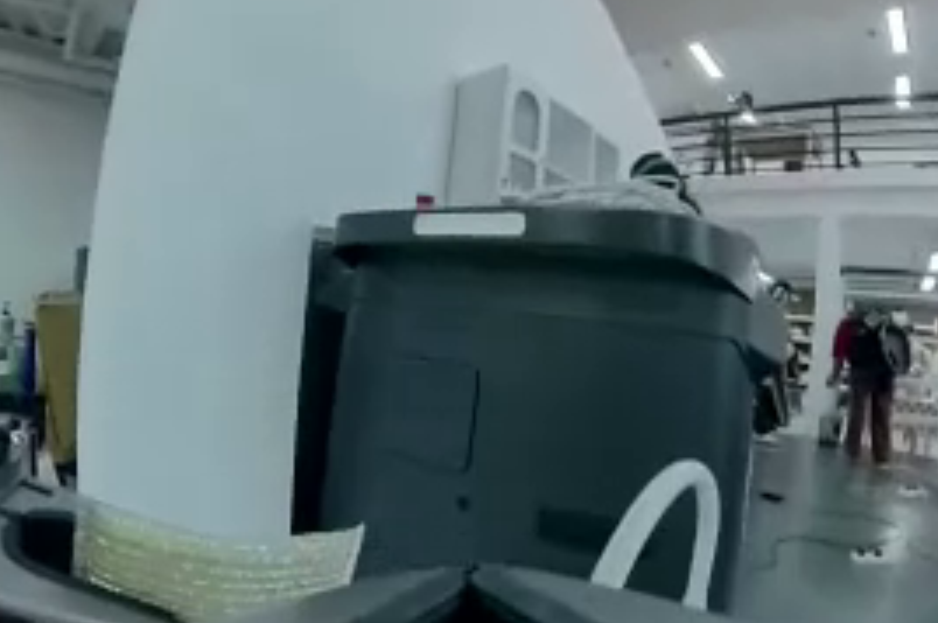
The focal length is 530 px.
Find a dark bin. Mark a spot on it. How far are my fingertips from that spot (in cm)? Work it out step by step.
Where the fingertips would meet: pixel (443, 559), depth ≈ 10.7 cm
Dark bin: pixel (530, 362), depth ≈ 53.0 cm
Forward = object depth − fingertip depth = 53.0 − 10.7 = 42.3 cm
Right of the fingertips ≈ 6.1 cm
Down from the fingertips ≈ -0.1 cm
Distance = √(forward² + right² + down²) = √(42.3² + 6.1² + (-0.1)²) = 42.7 cm
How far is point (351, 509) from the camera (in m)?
0.646
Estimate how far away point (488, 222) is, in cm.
48.9
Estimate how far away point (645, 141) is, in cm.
309.7
